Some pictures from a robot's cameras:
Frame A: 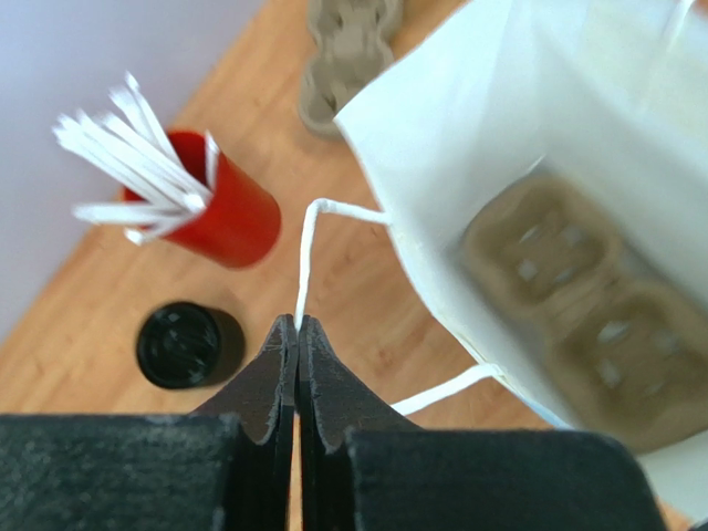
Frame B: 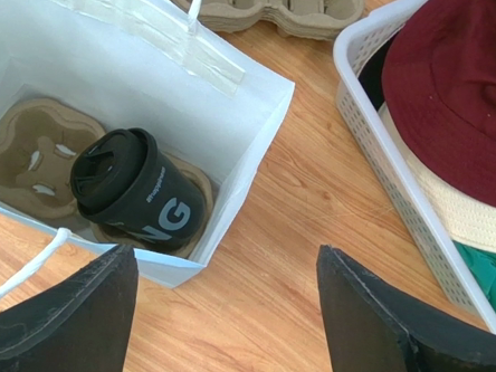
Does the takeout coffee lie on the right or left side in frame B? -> left
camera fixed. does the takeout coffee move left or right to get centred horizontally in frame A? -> right
